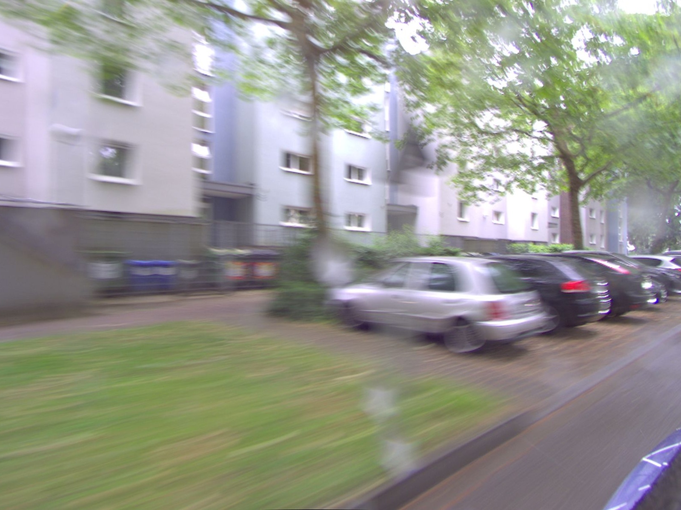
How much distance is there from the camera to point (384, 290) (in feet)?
24.0

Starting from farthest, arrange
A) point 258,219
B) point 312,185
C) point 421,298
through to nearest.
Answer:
point 258,219 → point 312,185 → point 421,298

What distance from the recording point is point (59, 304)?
8.60 m

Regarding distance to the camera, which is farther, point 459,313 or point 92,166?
point 92,166

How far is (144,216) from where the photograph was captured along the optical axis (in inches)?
532

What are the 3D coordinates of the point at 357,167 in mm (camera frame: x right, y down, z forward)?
(1101, -5498, 27608)

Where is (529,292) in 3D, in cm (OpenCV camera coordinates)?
(285, 54, 656)

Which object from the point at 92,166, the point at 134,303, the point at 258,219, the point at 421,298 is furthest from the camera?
the point at 258,219

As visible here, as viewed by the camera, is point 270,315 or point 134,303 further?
point 134,303

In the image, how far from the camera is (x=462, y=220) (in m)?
30.0

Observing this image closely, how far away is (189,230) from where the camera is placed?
47.8 ft

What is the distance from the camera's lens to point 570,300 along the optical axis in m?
7.59

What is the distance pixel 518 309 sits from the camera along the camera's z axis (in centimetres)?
617

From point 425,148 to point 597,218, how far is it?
5257cm

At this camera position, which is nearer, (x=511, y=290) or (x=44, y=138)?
(x=511, y=290)

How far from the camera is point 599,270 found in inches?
322

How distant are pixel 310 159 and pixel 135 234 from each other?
6.95 meters

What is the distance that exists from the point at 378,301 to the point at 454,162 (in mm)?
24120

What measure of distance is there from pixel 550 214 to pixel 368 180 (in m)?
23.7

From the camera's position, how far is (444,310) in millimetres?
6527

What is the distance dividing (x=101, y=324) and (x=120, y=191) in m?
8.30

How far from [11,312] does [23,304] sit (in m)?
0.23

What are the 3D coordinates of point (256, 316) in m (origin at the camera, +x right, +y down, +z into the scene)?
(-1.73, 1.22, 8.60)
